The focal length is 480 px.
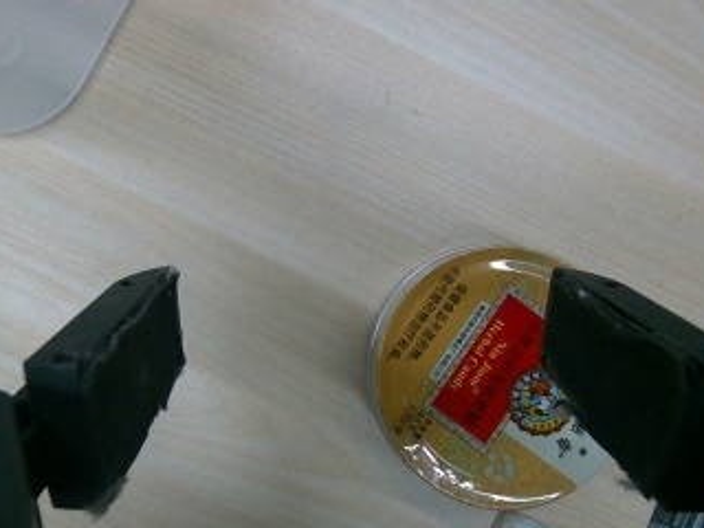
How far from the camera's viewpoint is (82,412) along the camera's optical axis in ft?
0.195

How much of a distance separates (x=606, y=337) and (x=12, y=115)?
0.170m

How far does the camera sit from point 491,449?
12.7 cm

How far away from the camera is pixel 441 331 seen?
0.418 feet

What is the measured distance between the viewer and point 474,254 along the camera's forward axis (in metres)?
0.129

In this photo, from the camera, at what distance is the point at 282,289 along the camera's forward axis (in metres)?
0.148

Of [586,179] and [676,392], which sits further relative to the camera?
[586,179]

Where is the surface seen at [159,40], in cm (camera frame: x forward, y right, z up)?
(14.8, -6.1, 7.1)

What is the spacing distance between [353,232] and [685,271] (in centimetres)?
10.9

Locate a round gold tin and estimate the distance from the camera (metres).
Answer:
(476, 381), 0.128 metres

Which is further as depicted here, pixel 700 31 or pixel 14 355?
pixel 700 31

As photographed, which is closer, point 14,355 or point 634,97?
point 14,355

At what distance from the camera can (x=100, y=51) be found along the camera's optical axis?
14.6cm

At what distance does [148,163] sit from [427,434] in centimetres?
11.4

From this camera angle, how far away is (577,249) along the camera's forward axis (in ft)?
0.520

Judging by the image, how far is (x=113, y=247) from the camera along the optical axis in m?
0.143

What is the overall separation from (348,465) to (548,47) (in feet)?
0.490

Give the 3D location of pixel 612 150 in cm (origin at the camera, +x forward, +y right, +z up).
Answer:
(16.1, 8.5, 3.7)
